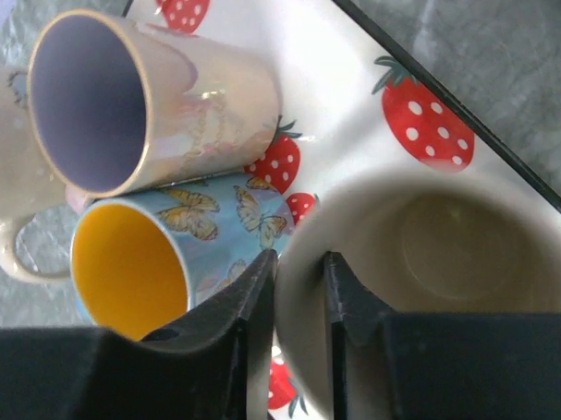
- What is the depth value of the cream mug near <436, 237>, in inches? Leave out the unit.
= 8.8
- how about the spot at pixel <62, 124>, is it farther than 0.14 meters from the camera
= yes
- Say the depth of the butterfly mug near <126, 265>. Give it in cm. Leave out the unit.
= 24.5
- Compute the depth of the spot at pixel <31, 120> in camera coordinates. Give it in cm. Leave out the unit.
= 21.8
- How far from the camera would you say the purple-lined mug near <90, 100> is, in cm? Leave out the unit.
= 23.2
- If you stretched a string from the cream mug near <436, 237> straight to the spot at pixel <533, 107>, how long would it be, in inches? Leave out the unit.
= 3.4
